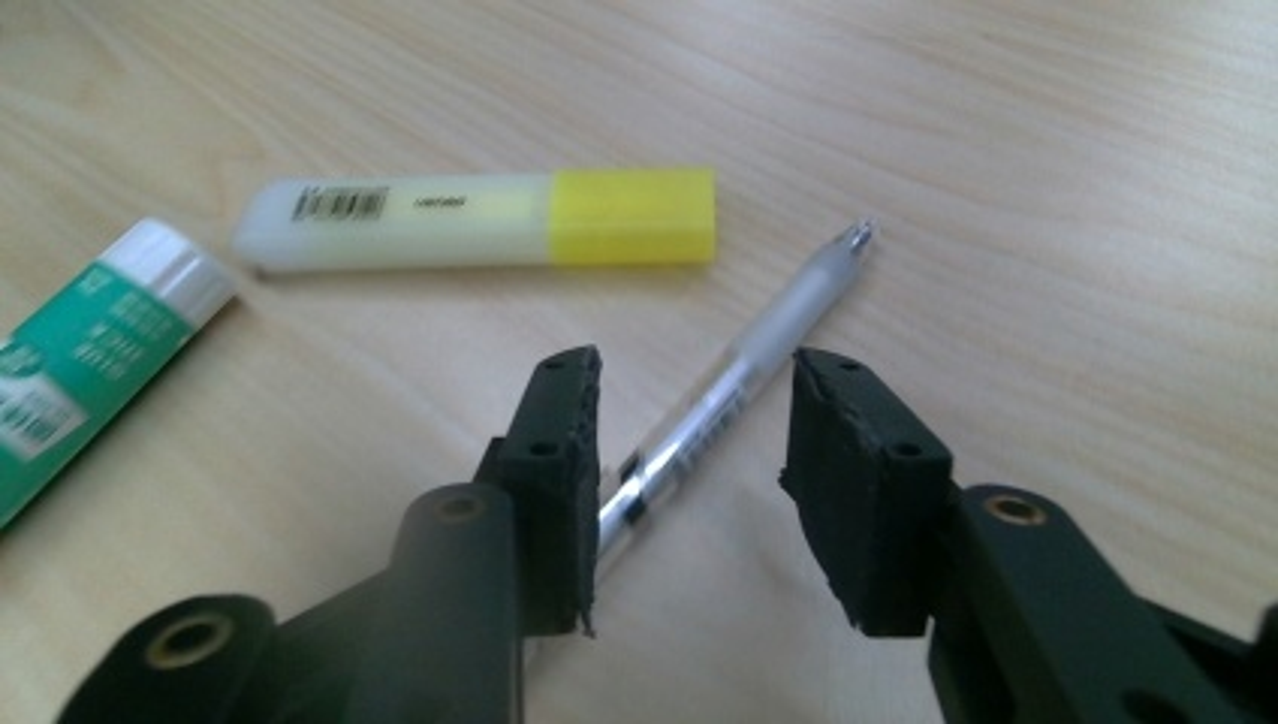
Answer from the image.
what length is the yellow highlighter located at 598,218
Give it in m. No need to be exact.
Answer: 0.12 metres
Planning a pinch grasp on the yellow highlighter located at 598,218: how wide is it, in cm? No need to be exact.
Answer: 2 centimetres
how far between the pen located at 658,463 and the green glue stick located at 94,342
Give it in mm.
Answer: 123 millimetres
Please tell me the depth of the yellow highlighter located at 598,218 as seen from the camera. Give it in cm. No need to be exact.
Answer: 16 centimetres
